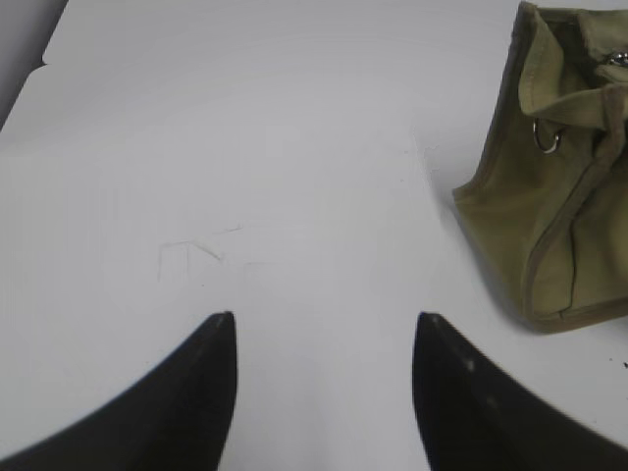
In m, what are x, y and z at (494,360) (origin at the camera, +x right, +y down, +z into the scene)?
(0.140, 0.110, 0.379)

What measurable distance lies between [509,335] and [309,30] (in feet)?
1.759

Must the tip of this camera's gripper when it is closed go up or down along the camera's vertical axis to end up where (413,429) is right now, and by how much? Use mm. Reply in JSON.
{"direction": "down", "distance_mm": 114}

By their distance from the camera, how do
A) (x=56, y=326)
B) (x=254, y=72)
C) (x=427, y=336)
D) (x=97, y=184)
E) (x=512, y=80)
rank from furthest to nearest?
(x=254, y=72)
(x=97, y=184)
(x=56, y=326)
(x=512, y=80)
(x=427, y=336)

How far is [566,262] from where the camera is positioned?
1.174 ft

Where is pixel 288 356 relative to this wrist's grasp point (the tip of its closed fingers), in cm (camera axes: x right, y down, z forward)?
(-2.3, 7.5, 26.8)

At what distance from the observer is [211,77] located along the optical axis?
26.03 inches

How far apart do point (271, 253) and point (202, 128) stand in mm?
216

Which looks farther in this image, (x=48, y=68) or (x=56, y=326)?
(x=48, y=68)

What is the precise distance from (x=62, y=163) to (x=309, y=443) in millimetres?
416

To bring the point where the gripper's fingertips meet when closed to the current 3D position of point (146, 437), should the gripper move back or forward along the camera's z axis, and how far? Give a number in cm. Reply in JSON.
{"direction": "back", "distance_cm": 5.2}

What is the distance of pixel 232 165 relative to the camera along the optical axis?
0.539 metres

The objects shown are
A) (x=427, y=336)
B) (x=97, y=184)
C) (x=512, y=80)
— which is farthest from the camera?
(x=97, y=184)

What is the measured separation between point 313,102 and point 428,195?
20.7 centimetres

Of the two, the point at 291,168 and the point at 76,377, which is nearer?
the point at 76,377

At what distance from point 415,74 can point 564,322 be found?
15.09 inches

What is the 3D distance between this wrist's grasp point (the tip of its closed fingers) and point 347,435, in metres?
0.256

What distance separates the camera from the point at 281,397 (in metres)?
0.366

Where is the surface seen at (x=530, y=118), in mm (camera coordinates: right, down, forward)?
(156, -73, 350)

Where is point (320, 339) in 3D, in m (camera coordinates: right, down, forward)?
(0.005, 0.098, 0.397)

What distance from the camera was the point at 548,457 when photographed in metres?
0.063

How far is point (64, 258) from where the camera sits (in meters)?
0.463

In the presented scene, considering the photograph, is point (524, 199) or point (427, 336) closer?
point (427, 336)

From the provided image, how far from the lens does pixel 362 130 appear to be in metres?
0.571

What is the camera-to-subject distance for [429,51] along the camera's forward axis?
0.680 metres

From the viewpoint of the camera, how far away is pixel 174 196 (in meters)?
0.511

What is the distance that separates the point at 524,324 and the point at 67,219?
17.46 inches
